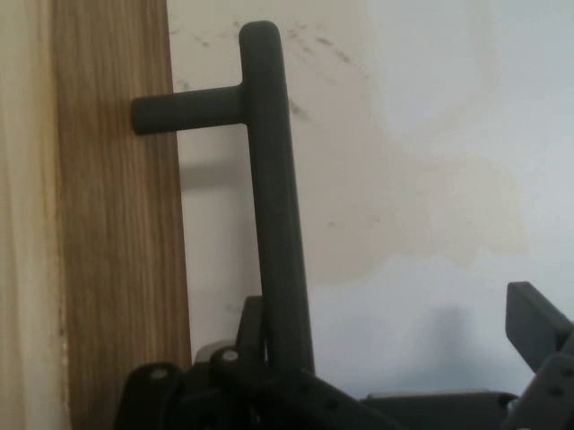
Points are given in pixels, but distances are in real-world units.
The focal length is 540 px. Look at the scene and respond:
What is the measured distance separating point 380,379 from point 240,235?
9.0 cm

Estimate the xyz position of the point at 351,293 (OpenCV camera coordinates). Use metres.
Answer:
(0.029, 0.036, 0.245)

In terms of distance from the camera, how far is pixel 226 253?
253 millimetres

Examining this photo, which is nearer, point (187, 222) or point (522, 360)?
point (522, 360)

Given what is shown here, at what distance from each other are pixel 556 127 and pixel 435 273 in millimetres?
86

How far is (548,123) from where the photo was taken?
0.247 m

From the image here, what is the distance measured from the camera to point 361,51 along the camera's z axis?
26.1cm

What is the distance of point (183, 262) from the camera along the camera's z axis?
246 millimetres

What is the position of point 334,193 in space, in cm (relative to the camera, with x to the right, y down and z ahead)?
(2.2, -1.0, 25.2)

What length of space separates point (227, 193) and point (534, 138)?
0.467 feet

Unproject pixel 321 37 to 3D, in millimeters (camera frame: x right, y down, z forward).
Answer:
(16, -86, 265)

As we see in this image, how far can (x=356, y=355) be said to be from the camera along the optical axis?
0.241m

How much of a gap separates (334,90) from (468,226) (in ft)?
0.291

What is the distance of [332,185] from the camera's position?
25.3cm

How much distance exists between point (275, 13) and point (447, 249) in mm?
141

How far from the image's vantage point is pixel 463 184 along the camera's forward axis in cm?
24.7

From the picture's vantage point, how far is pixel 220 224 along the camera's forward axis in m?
0.256

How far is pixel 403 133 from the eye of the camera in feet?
0.831

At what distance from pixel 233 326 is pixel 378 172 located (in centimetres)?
9.7
